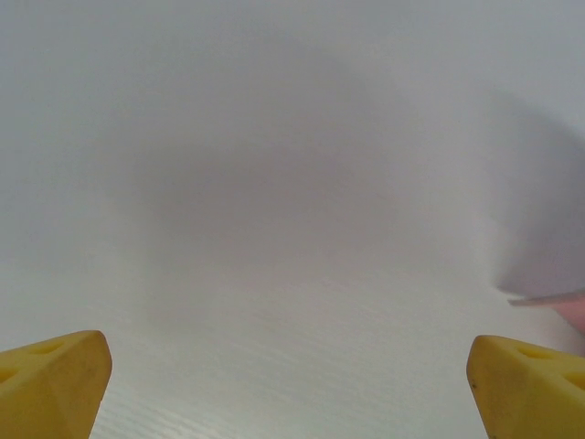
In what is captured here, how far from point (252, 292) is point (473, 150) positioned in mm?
144

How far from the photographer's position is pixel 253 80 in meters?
0.17

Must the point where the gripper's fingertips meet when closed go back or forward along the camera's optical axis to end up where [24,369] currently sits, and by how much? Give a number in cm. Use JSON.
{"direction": "back", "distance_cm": 2.3}

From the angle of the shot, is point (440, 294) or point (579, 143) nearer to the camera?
point (440, 294)

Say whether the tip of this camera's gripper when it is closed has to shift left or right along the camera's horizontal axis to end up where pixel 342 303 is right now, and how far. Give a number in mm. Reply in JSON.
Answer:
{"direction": "right", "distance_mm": 23}

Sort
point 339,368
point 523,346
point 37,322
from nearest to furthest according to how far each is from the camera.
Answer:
1. point 523,346
2. point 37,322
3. point 339,368

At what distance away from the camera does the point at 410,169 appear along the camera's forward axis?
18.9cm

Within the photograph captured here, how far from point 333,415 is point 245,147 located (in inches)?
5.18

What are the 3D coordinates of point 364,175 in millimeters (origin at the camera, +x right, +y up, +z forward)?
(38, 23, 182)

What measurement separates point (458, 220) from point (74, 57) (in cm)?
20.2

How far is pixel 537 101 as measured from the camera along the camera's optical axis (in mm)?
214

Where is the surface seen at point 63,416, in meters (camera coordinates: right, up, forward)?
(-0.048, -0.042, 0.076)

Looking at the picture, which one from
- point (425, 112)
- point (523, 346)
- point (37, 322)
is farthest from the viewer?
point (425, 112)

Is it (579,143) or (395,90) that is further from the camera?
(579,143)

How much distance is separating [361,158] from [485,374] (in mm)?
119

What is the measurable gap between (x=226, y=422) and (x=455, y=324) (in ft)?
0.41

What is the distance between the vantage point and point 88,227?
0.491 feet

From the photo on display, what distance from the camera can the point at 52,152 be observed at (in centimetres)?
14.9

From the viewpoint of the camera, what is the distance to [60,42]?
153 millimetres

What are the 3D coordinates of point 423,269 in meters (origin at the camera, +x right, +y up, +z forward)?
(0.069, -0.026, 0.185)

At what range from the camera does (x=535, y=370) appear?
0.07 m

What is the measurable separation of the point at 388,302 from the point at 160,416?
115mm

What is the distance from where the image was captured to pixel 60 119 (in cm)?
15.1

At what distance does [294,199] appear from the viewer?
0.17 meters

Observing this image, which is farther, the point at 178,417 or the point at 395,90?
the point at 395,90

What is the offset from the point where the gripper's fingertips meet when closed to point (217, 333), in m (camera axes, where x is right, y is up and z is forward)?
(-0.034, -0.016, 0.065)

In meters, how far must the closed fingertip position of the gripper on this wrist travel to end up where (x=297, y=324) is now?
0.07
